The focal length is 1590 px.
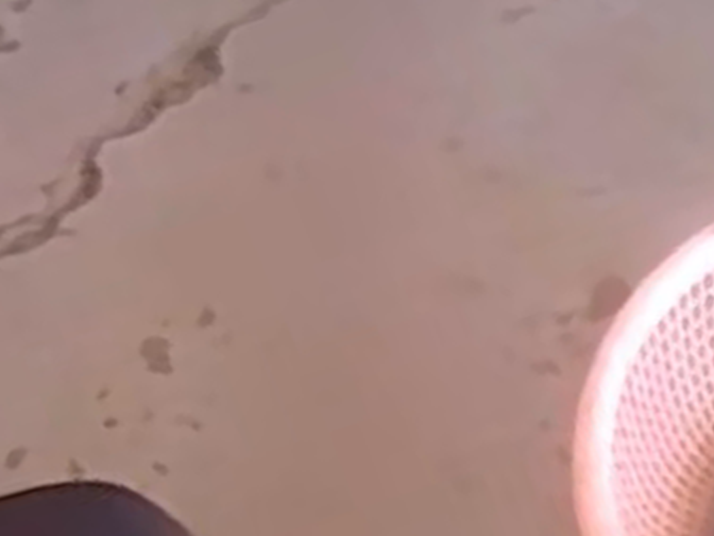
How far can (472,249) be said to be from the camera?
1.094 metres

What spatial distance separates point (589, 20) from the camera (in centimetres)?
124.4

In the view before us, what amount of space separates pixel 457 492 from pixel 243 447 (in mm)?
136

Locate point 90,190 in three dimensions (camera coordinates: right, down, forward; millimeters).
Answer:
(-183, -54, 1121)

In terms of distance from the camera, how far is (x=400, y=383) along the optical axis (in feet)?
3.328

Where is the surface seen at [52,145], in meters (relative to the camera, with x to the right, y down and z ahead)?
(-0.213, -0.086, 1.140)

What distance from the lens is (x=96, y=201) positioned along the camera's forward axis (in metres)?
1.115

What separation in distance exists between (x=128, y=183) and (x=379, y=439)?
277 mm

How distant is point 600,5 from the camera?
125.2 centimetres

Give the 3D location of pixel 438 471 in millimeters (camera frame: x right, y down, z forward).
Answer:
(50, 124, 968)

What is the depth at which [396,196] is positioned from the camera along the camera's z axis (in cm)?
112.4

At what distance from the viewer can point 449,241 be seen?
110.0cm

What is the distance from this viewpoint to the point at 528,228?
3.630ft

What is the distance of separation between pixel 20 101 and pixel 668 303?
519 mm

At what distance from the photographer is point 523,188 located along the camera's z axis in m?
1.137

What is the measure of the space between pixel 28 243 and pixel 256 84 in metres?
0.213
